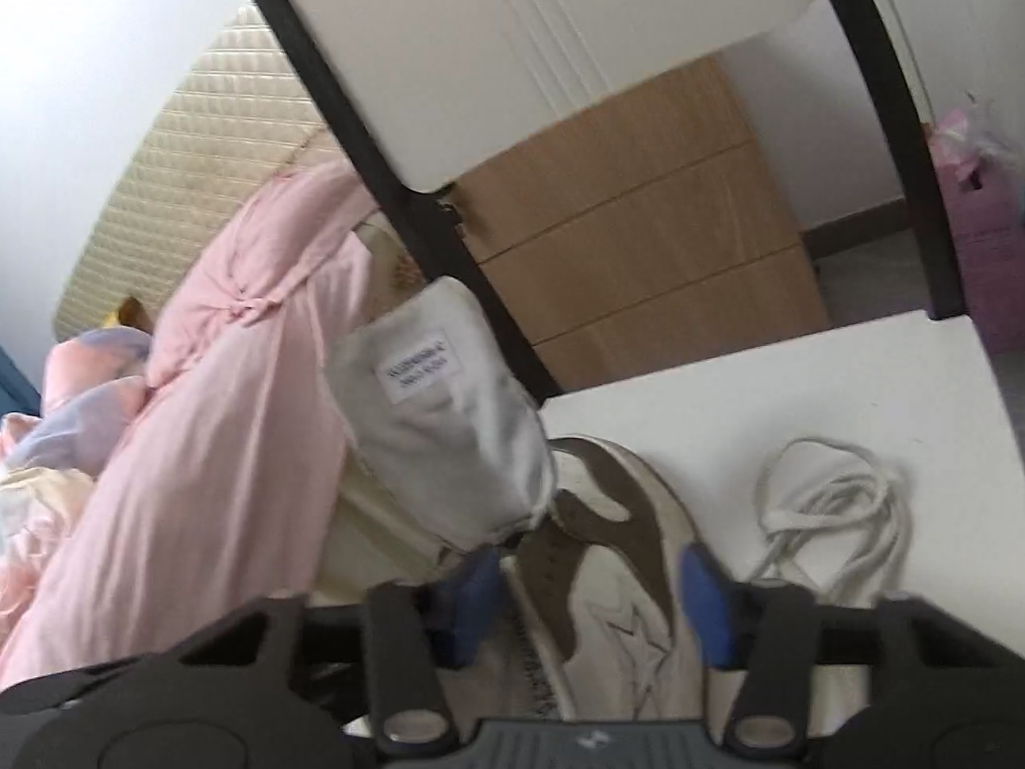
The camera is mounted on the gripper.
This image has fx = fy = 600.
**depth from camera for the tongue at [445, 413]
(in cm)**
23.2 cm

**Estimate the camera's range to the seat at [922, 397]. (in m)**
0.274 m

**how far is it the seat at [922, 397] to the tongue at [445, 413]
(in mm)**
234 mm

